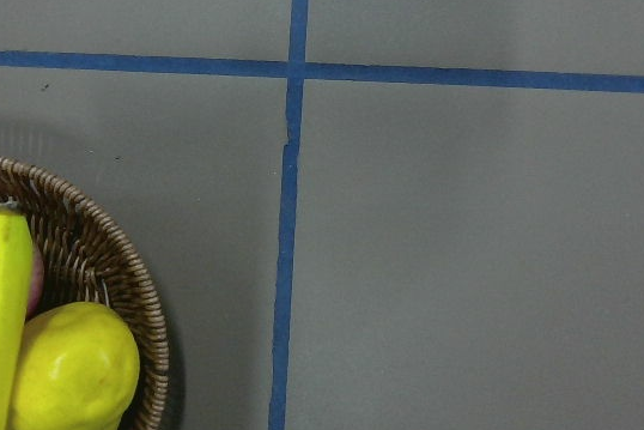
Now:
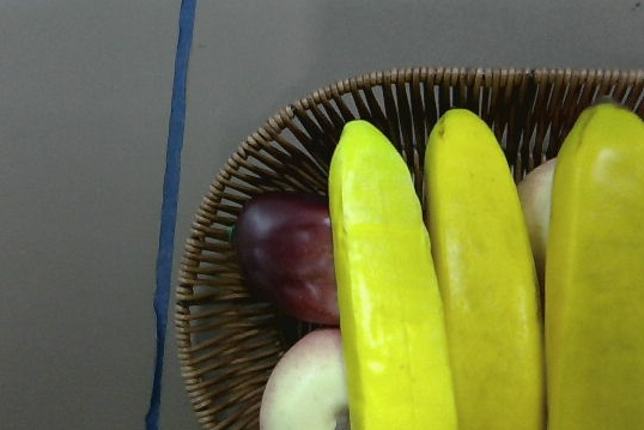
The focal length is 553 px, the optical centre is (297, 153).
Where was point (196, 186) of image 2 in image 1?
out of view
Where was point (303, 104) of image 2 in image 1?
out of view
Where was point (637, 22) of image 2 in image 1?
[46, 101]
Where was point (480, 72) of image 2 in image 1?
out of view
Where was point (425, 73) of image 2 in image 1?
out of view
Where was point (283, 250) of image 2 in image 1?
out of view
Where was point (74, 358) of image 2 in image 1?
out of view
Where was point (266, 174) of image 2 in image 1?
out of view
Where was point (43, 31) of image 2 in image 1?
out of view
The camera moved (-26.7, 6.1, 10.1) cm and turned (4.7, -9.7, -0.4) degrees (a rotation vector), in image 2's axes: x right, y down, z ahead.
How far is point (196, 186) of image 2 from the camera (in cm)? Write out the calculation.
Match in image 1: out of view, so can't triangulate
Depth by eye ≈ 32.3 cm
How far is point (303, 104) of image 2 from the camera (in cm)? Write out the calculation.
Match in image 1: out of view, so can't triangulate
Depth by eye ≈ 26.3 cm
